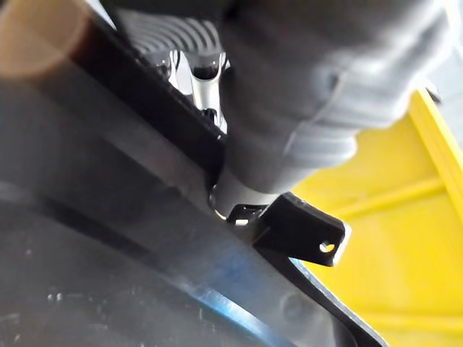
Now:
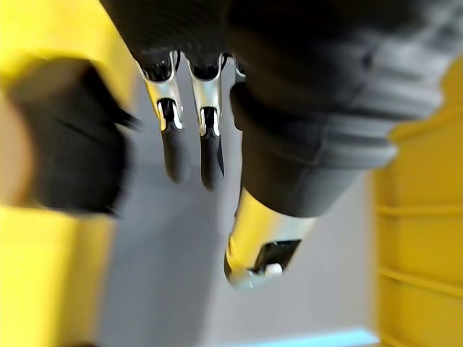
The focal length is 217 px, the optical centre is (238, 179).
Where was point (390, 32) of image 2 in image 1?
on the gripper
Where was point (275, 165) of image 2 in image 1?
on the gripper
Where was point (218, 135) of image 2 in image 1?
moved
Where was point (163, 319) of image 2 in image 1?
out of view
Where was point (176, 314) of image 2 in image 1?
out of view
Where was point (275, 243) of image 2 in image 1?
on the gripper
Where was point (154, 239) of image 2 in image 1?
out of view
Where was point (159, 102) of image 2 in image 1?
moved
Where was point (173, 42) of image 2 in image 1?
on the gripper
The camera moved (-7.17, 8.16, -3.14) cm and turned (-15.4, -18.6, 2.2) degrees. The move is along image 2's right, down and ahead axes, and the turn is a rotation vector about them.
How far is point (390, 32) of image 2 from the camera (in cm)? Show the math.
Match in image 1: it moves with the camera, so can't triangulate
Depth: about 4.2 cm
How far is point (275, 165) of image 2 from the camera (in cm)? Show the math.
Match in image 1: it moves with the camera, so can't triangulate
Depth: about 6.6 cm
